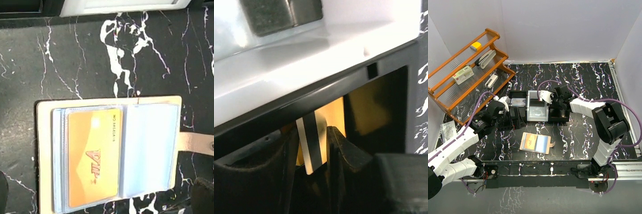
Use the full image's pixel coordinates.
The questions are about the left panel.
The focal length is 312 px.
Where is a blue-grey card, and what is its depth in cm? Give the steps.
Position in the image: (149, 147)
Opposite edges: (147, 192), (152, 104)
Apparent size = sqrt((152 - 147)^2 + (192 - 104)^2) = 88 px
Real size: about 9.3 cm
Depth = focal length * real size / apparent size = 312 * 9.3 / 88 = 33.0 cm
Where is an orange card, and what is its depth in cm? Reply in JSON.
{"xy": [93, 157], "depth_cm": 28.0}
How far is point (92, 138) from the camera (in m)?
0.275
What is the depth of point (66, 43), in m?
0.256
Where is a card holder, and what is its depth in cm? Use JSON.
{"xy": [47, 157], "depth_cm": 26.2}
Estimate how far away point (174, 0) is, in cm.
25.8
